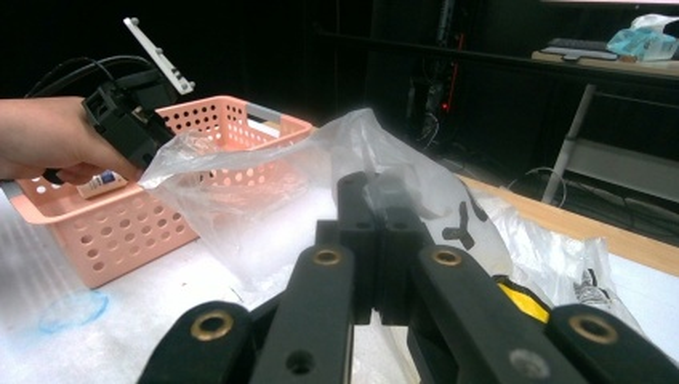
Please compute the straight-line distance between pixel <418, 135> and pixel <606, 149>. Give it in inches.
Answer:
34.8 inches
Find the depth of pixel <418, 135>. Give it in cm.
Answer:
199.8 centimeters
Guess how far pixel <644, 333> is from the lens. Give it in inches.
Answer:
10.7 inches
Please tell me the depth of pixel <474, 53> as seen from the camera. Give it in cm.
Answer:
102.4 centimeters
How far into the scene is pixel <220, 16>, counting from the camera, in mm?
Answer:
1186 millimeters
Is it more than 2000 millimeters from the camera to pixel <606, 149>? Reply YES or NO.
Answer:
NO
